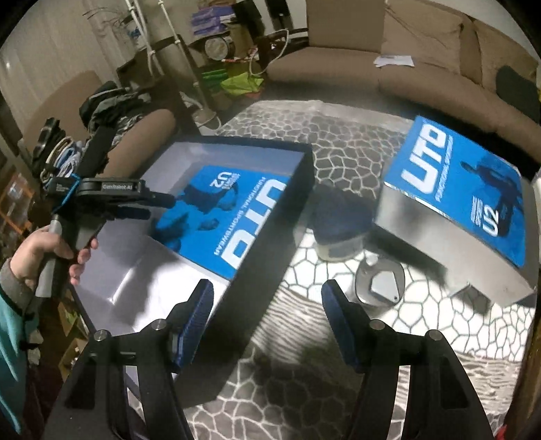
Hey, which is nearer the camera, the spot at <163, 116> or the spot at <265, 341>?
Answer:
the spot at <265, 341>
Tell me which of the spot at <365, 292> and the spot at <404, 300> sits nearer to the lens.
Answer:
the spot at <365, 292>
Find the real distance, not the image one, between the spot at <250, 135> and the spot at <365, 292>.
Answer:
approximately 17.7 inches
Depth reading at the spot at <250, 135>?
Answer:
approximately 19.8 inches
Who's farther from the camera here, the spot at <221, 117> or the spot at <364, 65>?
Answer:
the spot at <221, 117>
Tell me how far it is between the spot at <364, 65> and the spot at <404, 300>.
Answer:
approximately 41.4 inches
